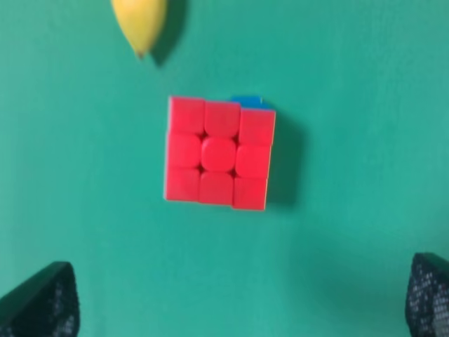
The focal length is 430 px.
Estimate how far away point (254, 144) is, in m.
0.24
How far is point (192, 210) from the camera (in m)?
0.31
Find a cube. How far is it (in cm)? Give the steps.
Location: (219, 154)
Opposite edges: (167, 146), (270, 154)
Size in pixels = √((270 − 167)² + (154 − 146)²) = 103 px
True size ≈ 5.9 cm
Distance from the camera = focal length × true size / size in pixels = 430 × 5.9 / 103 = 24.6 cm
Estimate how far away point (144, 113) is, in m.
0.29
